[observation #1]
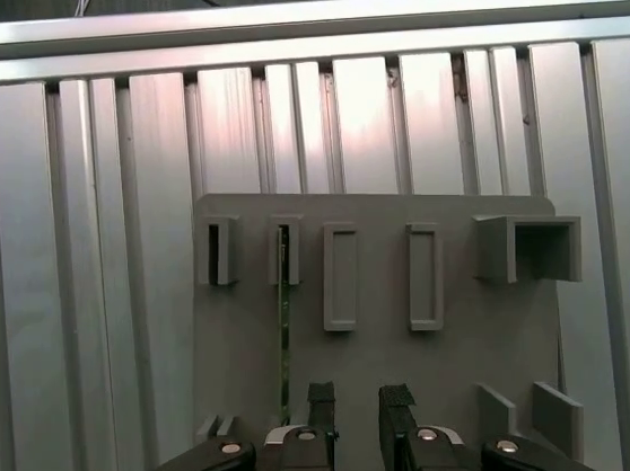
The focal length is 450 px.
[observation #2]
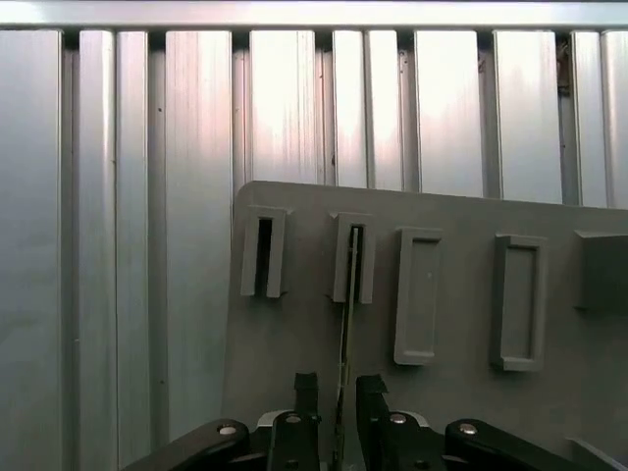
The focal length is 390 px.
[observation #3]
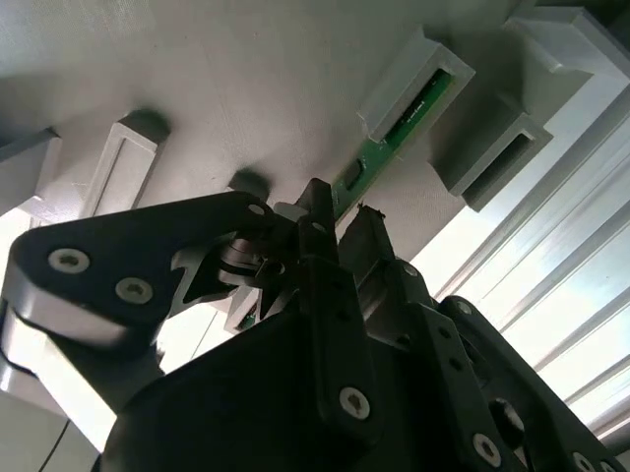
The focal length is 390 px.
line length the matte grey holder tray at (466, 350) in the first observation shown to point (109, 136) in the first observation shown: 239mm
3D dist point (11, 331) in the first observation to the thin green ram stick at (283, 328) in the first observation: 156mm
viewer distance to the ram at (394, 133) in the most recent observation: 133mm
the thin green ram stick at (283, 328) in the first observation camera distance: 243mm
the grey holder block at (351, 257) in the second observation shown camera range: 155mm
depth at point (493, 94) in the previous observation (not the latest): 191mm
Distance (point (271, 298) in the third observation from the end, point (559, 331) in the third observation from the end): 170mm
